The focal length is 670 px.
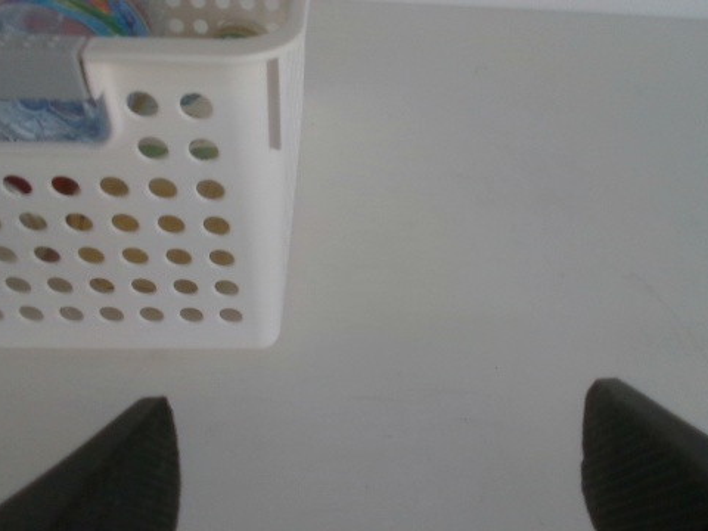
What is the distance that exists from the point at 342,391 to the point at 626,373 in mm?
117

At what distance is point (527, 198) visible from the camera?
0.37 m

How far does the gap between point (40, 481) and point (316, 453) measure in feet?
0.53

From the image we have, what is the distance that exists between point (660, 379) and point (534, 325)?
5.5 cm

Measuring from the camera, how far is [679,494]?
0.09 m

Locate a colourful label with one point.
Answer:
(55,15)

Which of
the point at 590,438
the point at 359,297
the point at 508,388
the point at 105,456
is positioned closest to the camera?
the point at 105,456

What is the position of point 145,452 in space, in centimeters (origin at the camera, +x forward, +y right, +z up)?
(10.2, -3.1, -2.8)

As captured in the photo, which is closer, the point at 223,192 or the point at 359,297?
the point at 223,192

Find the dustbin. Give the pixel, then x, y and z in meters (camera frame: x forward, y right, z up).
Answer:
[86,235], at (0.226, -0.089, 0.010)

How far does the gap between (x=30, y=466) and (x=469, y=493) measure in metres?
0.15

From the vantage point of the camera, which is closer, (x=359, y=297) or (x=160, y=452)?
(x=160, y=452)

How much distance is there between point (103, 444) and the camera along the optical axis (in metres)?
0.10

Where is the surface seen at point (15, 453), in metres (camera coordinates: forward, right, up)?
(0.240, -0.120, -0.067)

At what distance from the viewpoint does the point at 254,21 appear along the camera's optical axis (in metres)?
0.42

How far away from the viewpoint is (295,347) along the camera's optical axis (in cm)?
28.1

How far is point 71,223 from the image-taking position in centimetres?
22.5

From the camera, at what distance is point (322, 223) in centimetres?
34.6

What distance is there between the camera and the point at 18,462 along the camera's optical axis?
0.780 feet
